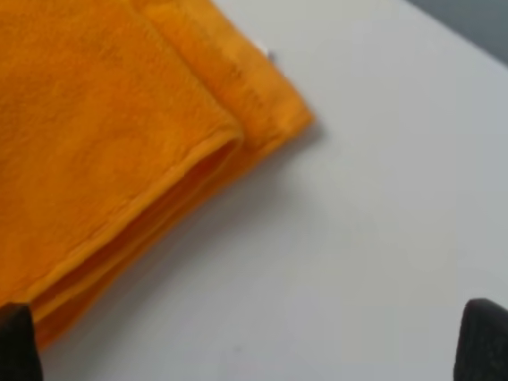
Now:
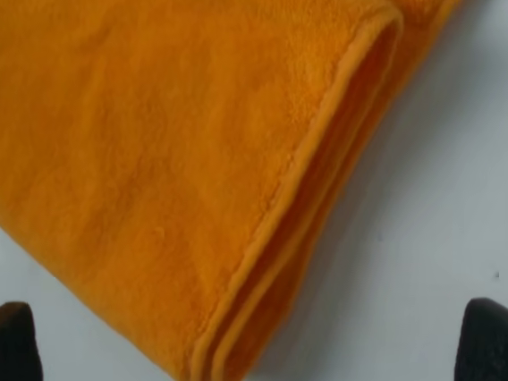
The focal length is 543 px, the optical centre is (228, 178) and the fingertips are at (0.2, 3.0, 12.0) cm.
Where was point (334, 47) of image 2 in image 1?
[191, 137]
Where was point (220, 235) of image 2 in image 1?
[35, 245]
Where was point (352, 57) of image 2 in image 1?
[202, 150]
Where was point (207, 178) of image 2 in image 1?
[41, 193]
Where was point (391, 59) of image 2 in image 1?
[222, 164]
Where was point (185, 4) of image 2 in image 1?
[79, 45]
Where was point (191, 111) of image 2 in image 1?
[46, 132]
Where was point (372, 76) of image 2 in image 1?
[208, 170]
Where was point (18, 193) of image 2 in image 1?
out of view
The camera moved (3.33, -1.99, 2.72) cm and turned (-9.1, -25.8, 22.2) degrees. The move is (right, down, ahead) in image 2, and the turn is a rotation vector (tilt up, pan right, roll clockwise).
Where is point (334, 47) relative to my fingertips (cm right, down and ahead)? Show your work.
In image 1: (191, 137)
Lens distortion: small
Without the rotation = (191, 137) rotated by (9.1, 25.8, -22.2) degrees = (410, 12)
Parallax in x = 410 - 334 = 76 px
Pixels from centre = 410 - 228 = 182 px
Depth = (focal length × move right - pixels from centre × move ahead) / parallax = (543 × 3.33 - 182 × 2.72) / 76 = (1808.19 - 495.04) / 76 = 1313.15 / 76 = 17.3 cm
Right of the camera = (x - centre x) × depth / focal length = (334 - 228) × 17.3 / 543 = 3.4 cm
Down from the camera = (y - centre y) × depth / focal length = (47 - 178) × 17.3 / 543 = -4.2 cm
Offset = (right, down, depth) - fingertips = (3.4, -4.2, 17.3) - (0.2, 3.0, 12.0) = (3.2, -7.2, 5.3) cm
Would closing now pinch that exact spot? no
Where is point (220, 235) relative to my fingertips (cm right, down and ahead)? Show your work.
In image 1: (35, 245)
Lens distortion: small
Without the rotation = (35, 245) rotated by (9.1, 25.8, -22.2) degrees = (303, 176)
Parallax in x = 303 - 220 = 83 px
Pixels from centre = 303 - 228 = 75 px
Depth = (focal length × move right - pixels from centre × move ahead) / parallax = (543 × 3.33 - 75 × 2.72) / 83 = (1808.19 - 204) / 83 = 1604.19 / 83 = 19.3 cm
Right of the camera = (x - centre x) × depth / focal length = (220 - 228) × 19.3 / 543 = -0.3 cm
Down from the camera = (y - centre y) × depth / focal length = (235 - 178) × 19.3 / 543 = 2.0 cm
Offset = (right, down, depth) - fingertips = (-0.3, 2.0, 19.3) - (0.2, 3.0, 12.0) = (-0.5, -1.0, 7.3) cm
Would closing now pinch that exact spot? no
